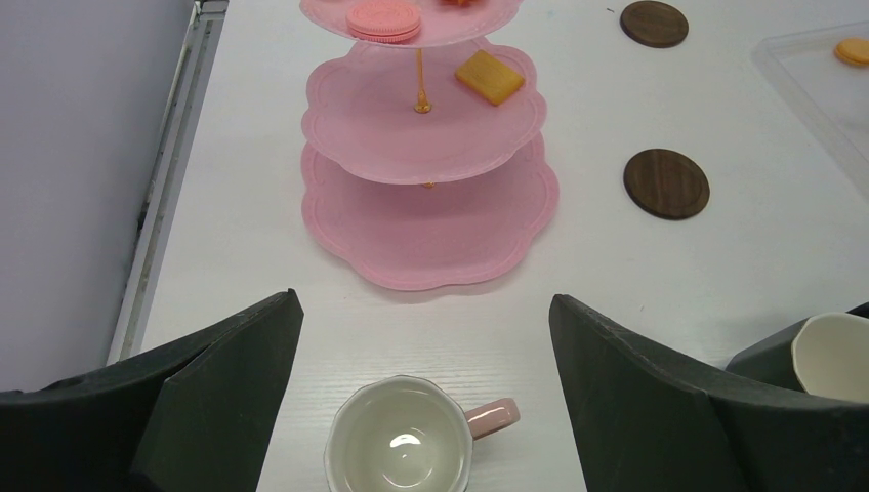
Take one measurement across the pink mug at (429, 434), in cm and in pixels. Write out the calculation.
Physical span ≈ 9.7 cm
Endpoints: (330, 434), (490, 434)
Apparent span = 490 - 330 = 160 px
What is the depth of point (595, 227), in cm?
45.0
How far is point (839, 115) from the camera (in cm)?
52.7
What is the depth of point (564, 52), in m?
0.569
